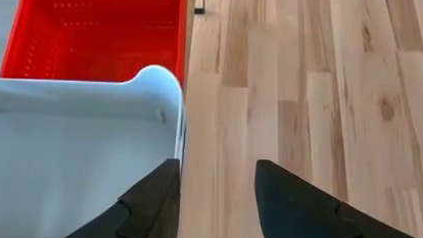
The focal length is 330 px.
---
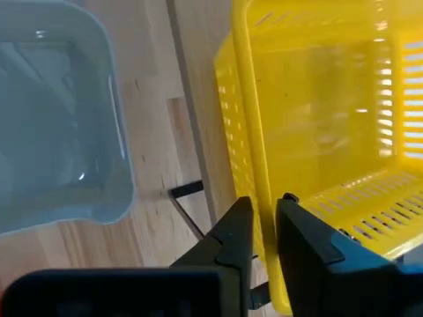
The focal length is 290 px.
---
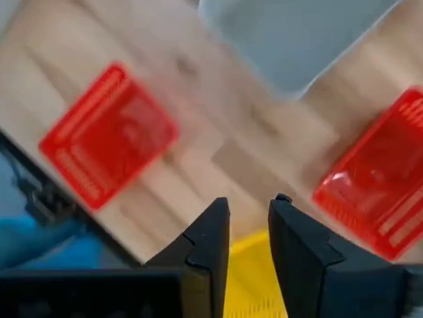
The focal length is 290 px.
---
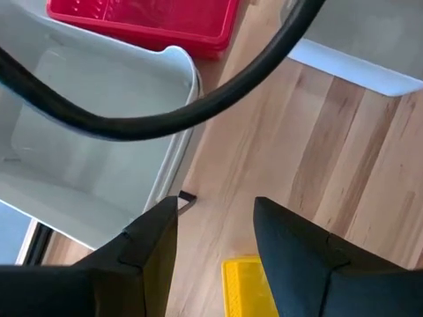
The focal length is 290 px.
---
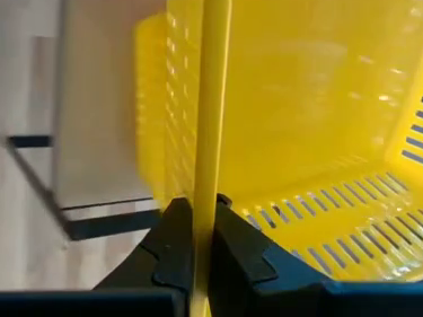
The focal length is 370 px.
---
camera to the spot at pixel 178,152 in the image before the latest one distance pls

19.5 cm.

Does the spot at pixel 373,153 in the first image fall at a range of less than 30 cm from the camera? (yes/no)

No.

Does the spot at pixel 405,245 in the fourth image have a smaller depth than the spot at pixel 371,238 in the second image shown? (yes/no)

No.

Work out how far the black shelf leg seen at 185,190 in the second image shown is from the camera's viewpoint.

30.2 cm.

